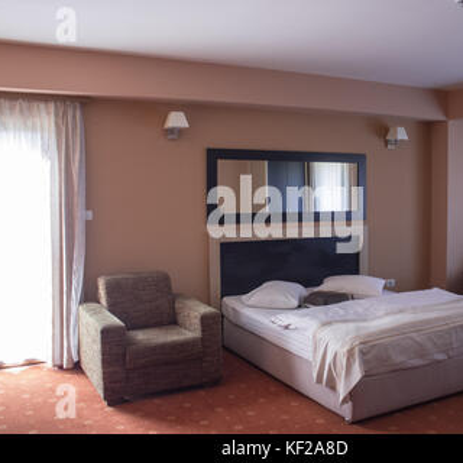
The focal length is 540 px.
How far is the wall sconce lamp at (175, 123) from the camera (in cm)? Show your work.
Endpoints: (176, 110), (176, 139)
True span ~ 23.4 cm
Span in pixels = 139 - 110 = 29 px
Depth = focal length * true span / span in pixels = 540 * 23.4 / 29 = 435.7 cm
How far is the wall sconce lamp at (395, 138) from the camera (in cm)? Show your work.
Endpoints: (385, 137), (409, 138)
True span ~ 24.9 cm
Span in pixels = sqrt((409 - 385)**2 + (138 - 137)**2) = 24 px
Depth = focal length * true span / span in pixels = 540 * 24.9 / 24 = 560.2 cm
